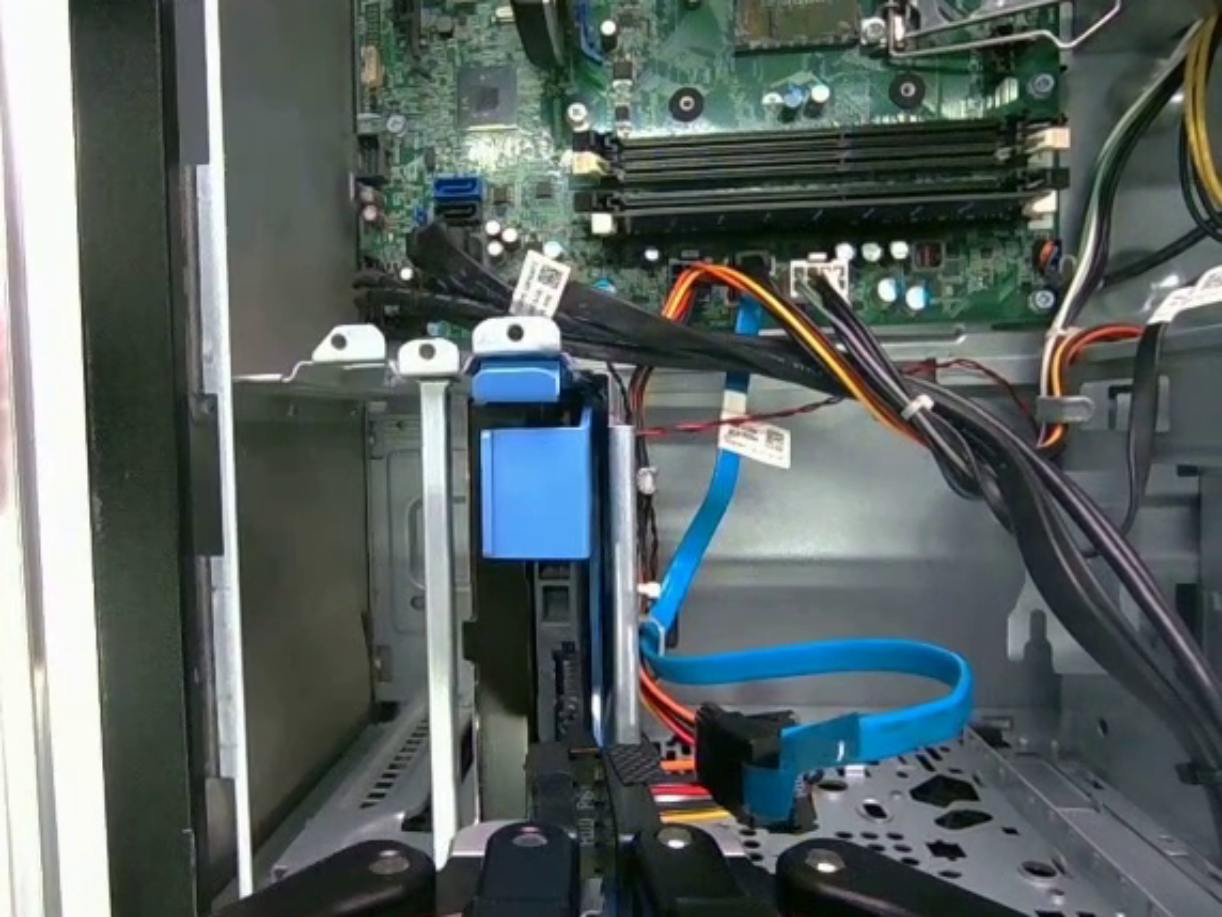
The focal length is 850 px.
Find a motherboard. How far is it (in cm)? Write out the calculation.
Location: (631, 105)
Endpoints: (359, 130), (1067, 130)
Span in the image = 1067 - 359 = 708 px
Real span ≈ 23.8 cm
Distance from the camera = focal length * real span / span in the image = 850 * 23.8 / 708 = 28.6 cm
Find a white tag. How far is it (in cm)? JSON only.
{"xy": [545, 276], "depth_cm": 23.3}
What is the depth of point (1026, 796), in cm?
25.2
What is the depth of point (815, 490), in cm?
31.6
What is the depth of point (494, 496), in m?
0.17
